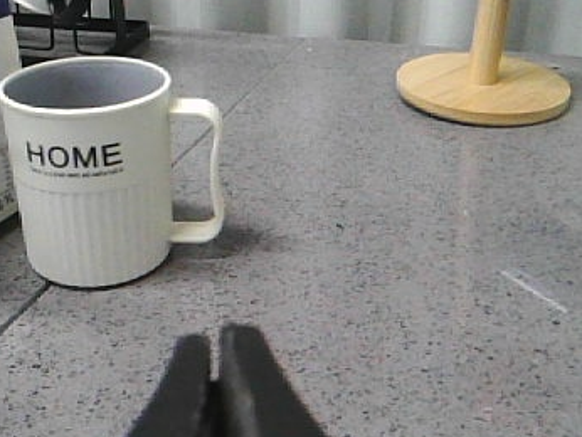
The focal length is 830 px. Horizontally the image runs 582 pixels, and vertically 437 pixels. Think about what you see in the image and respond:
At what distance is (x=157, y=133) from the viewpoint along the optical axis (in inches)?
15.17

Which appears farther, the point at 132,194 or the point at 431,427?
the point at 132,194

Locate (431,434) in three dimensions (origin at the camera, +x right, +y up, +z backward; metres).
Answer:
(0.052, -0.081, -0.325)

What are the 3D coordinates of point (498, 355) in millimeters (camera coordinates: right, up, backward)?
(88, -58, -369)

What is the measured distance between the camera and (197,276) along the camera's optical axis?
41.7cm

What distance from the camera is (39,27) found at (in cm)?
80.0

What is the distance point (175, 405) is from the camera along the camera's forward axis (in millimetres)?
90

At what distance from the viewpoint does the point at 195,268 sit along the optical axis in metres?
0.425

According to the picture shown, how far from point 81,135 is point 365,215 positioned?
0.182 m

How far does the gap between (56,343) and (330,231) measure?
0.165 meters

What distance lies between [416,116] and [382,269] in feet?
0.707

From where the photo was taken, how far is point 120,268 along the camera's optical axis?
0.401 m

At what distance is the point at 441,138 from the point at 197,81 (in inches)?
8.47

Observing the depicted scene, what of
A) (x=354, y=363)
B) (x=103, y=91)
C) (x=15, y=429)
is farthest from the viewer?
(x=103, y=91)

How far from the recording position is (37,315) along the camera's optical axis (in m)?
0.386

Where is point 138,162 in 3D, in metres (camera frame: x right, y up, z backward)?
(-0.071, 0.026, -0.380)

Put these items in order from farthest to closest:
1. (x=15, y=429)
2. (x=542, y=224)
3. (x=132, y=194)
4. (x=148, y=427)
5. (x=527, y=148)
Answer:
1. (x=527, y=148)
2. (x=542, y=224)
3. (x=132, y=194)
4. (x=15, y=429)
5. (x=148, y=427)

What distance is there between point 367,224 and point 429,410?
0.495ft

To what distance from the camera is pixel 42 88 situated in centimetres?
40.7

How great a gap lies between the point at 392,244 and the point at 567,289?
0.087m

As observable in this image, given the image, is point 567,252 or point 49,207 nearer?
point 49,207

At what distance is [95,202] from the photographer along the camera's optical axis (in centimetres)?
37.9

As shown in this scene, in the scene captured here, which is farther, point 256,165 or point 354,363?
point 256,165
